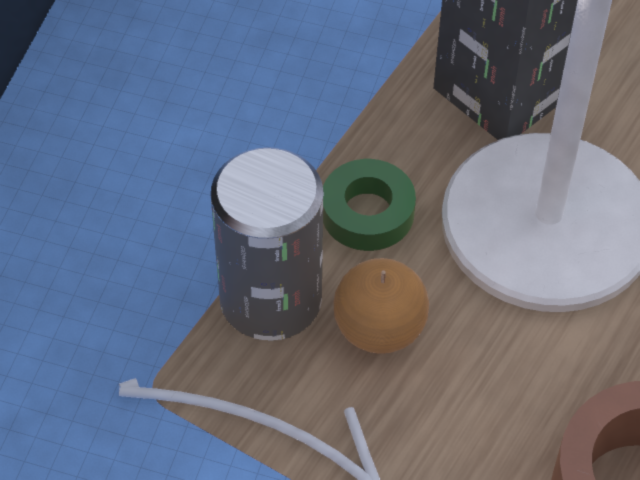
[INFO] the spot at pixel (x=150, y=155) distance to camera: 1077mm
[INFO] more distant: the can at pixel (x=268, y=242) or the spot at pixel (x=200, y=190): The spot at pixel (x=200, y=190)
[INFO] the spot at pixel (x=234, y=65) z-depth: 1125mm
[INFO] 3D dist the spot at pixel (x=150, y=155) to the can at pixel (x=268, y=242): 210mm
